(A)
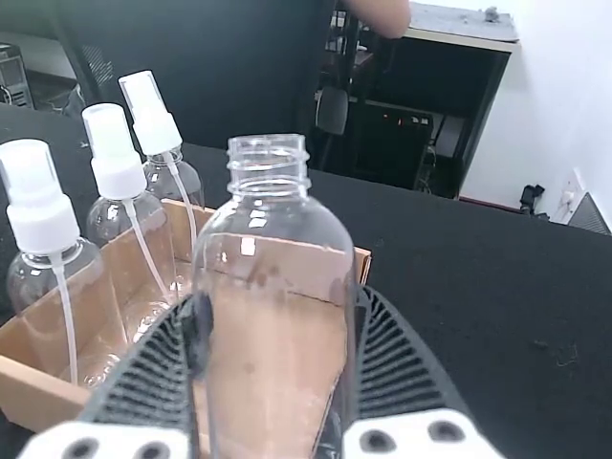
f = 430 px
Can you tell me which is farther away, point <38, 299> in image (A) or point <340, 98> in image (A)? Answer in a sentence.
For point <38, 299> in image (A) versus point <340, 98> in image (A), the deeper object is point <340, 98> in image (A).

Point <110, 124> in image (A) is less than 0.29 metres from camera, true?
yes

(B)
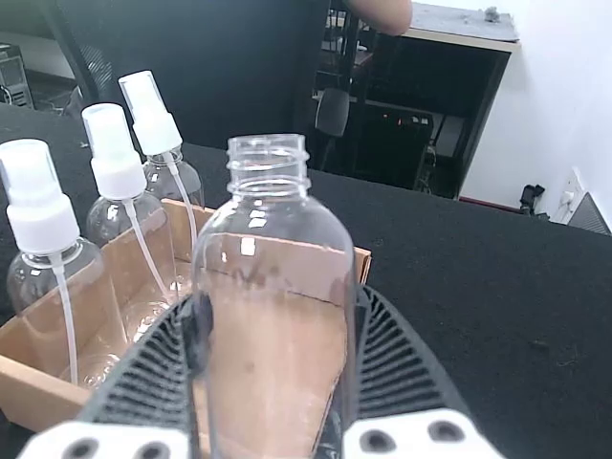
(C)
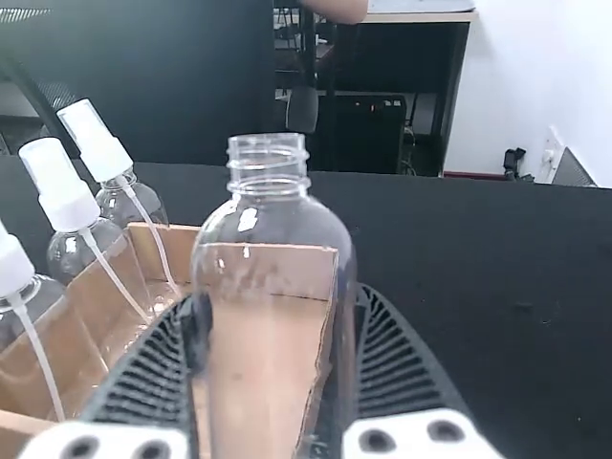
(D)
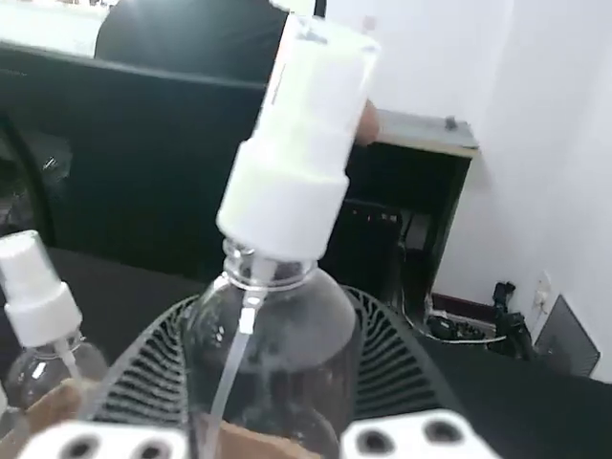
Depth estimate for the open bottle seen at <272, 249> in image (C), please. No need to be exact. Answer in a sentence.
The open bottle seen at <272, 249> in image (C) is at a depth of 0.11 metres.

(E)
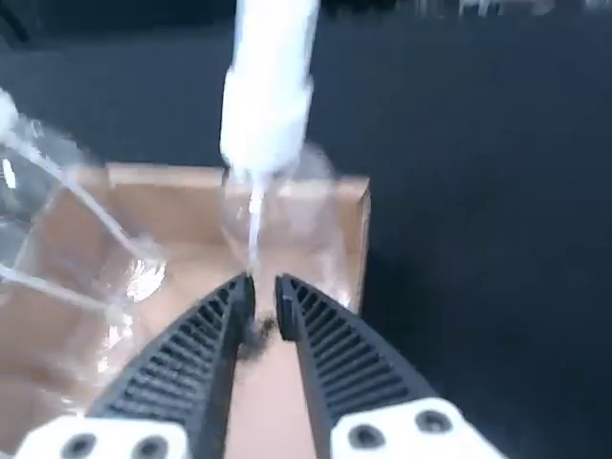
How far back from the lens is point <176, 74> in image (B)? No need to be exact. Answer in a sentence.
Relative to the camera, point <176, 74> in image (B) sits at a depth of 0.79 metres.

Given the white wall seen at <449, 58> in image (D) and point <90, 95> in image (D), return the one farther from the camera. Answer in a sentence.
Of the white wall seen at <449, 58> in image (D) and point <90, 95> in image (D), the camera is farther from the white wall seen at <449, 58> in image (D).

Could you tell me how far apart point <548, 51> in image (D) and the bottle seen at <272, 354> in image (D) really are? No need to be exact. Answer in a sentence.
In the real scene, point <548, 51> in image (D) and the bottle seen at <272, 354> in image (D) are separated by 1.55 metres, point to point.

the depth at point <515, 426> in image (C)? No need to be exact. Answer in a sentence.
Point <515, 426> in image (C) appears at a camera distance of 0.22 metres.

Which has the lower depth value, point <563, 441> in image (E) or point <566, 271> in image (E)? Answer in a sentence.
In the depth comparison of point <563, 441> in image (E) and point <566, 271> in image (E), the closer one is point <563, 441> in image (E).

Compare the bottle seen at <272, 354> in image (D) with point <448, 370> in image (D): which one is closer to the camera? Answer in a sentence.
Comparing the bottle seen at <272, 354> in image (D) and point <448, 370> in image (D), the smaller distance from the camera belongs to the bottle seen at <272, 354> in image (D).

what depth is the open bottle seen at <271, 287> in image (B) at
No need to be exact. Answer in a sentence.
Looking through the camera, the open bottle seen at <271, 287> in image (B) is about 0.11 metres away.

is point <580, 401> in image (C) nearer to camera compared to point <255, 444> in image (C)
no

